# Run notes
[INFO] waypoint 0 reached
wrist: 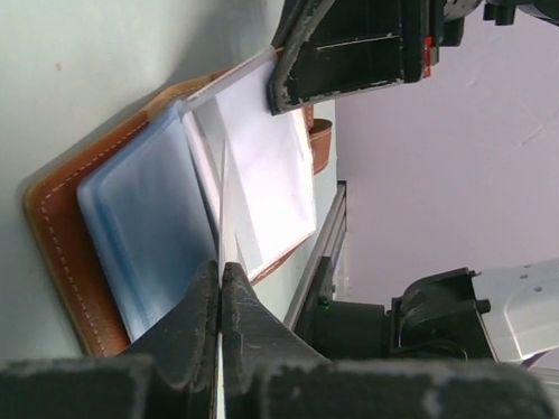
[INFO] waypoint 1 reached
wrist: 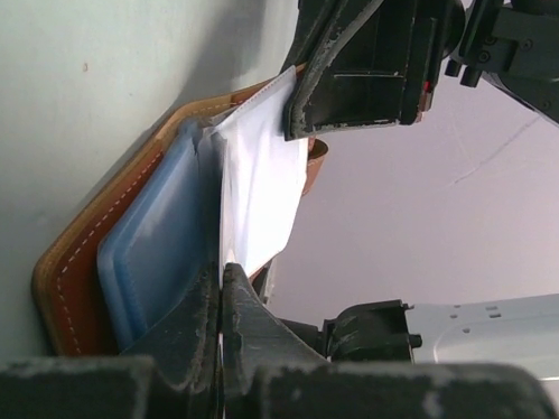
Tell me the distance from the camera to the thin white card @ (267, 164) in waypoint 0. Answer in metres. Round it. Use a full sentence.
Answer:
The range from the camera to the thin white card @ (267, 164) in waypoint 0 is 0.21 metres.
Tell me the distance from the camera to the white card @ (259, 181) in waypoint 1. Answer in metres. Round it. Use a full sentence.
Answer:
As far as I can tell, the white card @ (259, 181) in waypoint 1 is 0.18 metres from the camera.
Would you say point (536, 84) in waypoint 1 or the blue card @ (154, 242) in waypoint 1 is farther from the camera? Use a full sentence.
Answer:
Looking at point (536, 84) in waypoint 1 and the blue card @ (154, 242) in waypoint 1, the one further back is point (536, 84) in waypoint 1.
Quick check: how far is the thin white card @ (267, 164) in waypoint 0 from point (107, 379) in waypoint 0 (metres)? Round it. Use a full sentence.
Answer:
A string stretched from the thin white card @ (267, 164) in waypoint 0 to point (107, 379) in waypoint 0 would measure 0.18 metres.
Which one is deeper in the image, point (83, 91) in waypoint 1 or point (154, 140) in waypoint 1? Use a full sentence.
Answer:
Out of point (154, 140) in waypoint 1 and point (83, 91) in waypoint 1, the one further from the camera is point (154, 140) in waypoint 1.
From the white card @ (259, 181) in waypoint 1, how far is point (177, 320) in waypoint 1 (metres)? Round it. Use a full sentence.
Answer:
As the crow flies, the white card @ (259, 181) in waypoint 1 to point (177, 320) in waypoint 1 is 0.09 metres.
